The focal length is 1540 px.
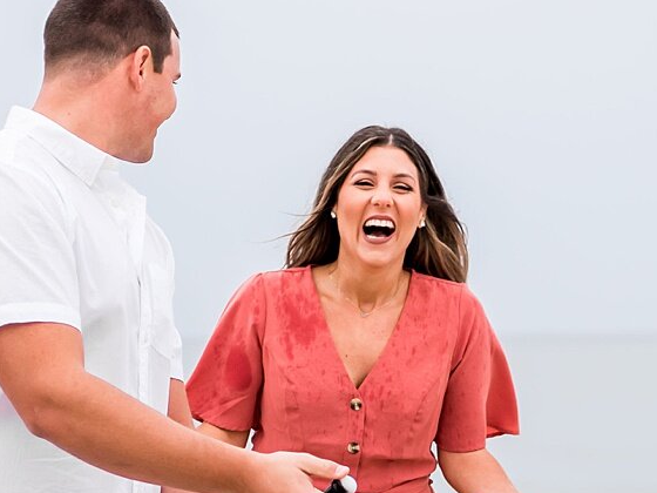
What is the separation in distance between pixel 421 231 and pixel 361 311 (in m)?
0.35

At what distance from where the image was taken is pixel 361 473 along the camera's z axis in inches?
177

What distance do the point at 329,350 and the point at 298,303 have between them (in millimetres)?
197

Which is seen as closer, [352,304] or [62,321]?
[62,321]

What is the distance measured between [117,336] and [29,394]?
0.38m

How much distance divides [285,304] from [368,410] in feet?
1.44

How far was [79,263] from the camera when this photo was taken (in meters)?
2.94

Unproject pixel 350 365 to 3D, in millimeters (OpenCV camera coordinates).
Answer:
(64, 355, 4590)

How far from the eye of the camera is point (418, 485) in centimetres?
458

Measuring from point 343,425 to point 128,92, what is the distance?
160cm

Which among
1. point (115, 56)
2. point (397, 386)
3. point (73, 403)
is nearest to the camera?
point (73, 403)

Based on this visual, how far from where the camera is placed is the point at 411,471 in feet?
15.0

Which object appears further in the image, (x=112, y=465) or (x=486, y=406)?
(x=486, y=406)

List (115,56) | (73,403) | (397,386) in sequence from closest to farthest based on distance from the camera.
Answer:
1. (73,403)
2. (115,56)
3. (397,386)

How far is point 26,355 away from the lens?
2665 mm

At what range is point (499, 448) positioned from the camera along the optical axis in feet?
107

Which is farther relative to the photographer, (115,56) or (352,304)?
(352,304)

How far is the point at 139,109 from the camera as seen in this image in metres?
3.22

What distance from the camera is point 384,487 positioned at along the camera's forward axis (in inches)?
178

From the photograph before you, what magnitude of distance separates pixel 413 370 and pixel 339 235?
0.52 metres

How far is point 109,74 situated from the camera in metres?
3.21

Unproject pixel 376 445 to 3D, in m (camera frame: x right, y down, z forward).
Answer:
(0.14, 0.58, 4.50)

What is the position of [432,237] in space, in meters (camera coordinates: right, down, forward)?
(0.33, -0.03, 4.87)
